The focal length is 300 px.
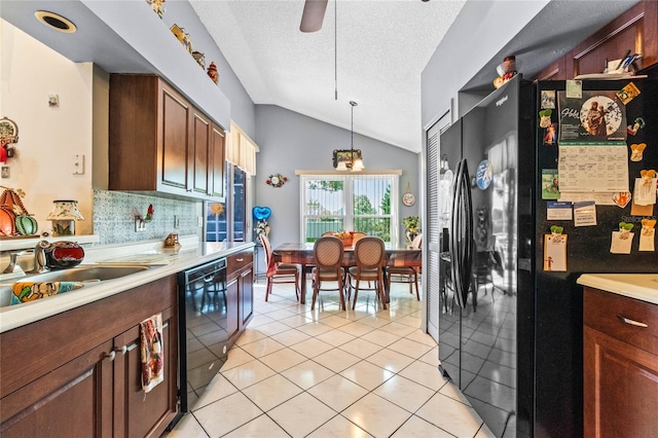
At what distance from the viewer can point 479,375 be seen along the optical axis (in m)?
1.60

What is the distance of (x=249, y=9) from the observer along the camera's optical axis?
2.98m

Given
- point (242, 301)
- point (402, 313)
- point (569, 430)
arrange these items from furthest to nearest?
1. point (402, 313)
2. point (242, 301)
3. point (569, 430)

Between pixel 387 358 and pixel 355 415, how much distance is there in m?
0.78

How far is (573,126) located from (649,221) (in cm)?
51

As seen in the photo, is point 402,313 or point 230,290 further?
point 402,313

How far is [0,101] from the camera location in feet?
5.54

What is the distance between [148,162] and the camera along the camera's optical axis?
196cm

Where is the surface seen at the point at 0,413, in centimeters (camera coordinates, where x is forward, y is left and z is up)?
(71, 77, -46)

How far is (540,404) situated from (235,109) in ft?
15.5

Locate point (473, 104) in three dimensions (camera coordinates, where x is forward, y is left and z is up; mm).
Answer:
(2320, -1102, 875)

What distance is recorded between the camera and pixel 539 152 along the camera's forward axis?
4.32 feet

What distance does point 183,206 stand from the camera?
3.07 metres

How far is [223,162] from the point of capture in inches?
132

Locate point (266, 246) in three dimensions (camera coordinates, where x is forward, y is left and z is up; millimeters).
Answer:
(4453, 911, -399)

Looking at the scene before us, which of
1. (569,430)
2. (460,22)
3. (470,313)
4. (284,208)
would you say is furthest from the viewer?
(284,208)

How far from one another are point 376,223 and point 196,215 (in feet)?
11.6

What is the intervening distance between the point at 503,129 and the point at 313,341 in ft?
7.46

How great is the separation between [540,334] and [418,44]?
8.36ft

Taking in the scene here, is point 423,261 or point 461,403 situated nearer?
point 461,403

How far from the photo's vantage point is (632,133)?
131 centimetres

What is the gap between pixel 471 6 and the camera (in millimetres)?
2098

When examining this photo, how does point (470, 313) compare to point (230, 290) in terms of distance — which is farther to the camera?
point (230, 290)
